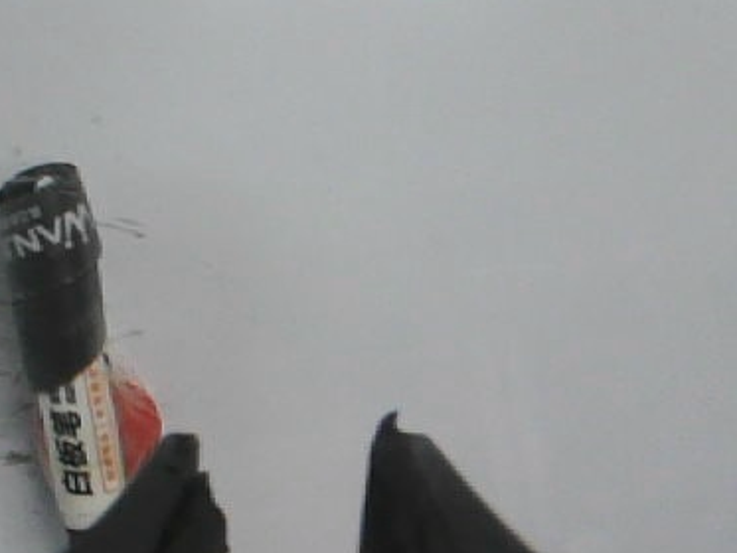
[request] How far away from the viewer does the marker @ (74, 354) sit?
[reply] about 8.0 inches
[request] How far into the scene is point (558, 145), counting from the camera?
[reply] about 9.6 inches
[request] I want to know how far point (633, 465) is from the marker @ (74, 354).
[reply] about 6.3 inches
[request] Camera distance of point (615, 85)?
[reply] about 9.6 inches
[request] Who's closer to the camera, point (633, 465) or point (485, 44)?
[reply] point (485, 44)
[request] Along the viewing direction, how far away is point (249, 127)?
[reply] about 8.8 inches
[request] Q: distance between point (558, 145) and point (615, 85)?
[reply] about 0.8 inches
